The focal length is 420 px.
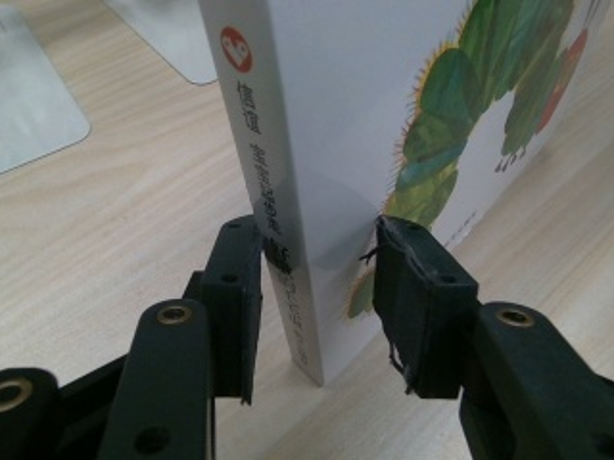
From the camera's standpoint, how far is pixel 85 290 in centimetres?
15.9

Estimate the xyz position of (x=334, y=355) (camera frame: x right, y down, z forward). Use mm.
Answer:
(8, 39, 129)

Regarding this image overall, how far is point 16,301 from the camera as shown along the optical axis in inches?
6.04

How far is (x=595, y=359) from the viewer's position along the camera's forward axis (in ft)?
0.54

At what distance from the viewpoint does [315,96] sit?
0.212 feet

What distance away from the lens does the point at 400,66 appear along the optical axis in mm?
77

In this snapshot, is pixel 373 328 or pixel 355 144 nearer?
pixel 355 144

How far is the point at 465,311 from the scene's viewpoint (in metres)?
0.07

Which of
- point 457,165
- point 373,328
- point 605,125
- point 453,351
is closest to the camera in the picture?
point 453,351

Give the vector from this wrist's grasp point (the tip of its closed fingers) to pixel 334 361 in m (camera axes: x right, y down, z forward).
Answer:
(0.005, 0.036, 0.023)

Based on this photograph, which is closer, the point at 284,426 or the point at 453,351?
the point at 453,351

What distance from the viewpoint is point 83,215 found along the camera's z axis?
17.7cm

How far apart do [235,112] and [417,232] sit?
0.155 feet

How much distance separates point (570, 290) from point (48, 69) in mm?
283

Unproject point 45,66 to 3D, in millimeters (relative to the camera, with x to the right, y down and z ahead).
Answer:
(-147, -92, 225)

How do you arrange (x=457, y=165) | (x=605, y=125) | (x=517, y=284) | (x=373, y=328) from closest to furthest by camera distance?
(x=457, y=165) < (x=373, y=328) < (x=517, y=284) < (x=605, y=125)

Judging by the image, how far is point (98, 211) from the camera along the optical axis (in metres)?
0.18

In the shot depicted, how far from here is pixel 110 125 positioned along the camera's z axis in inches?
8.12

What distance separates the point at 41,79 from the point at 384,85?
221mm

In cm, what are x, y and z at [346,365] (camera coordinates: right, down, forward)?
(1.4, 4.9, 15.2)

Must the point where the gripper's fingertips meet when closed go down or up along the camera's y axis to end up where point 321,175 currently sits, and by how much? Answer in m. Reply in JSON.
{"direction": "up", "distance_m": 0.017}

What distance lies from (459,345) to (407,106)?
0.155 ft

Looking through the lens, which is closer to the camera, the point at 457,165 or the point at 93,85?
the point at 457,165

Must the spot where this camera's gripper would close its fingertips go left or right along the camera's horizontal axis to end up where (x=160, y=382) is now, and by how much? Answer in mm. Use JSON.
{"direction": "left", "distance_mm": 24}

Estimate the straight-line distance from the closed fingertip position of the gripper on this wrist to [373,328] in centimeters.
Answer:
5.2

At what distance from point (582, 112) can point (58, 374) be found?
0.29m

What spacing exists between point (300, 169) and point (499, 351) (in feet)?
0.14
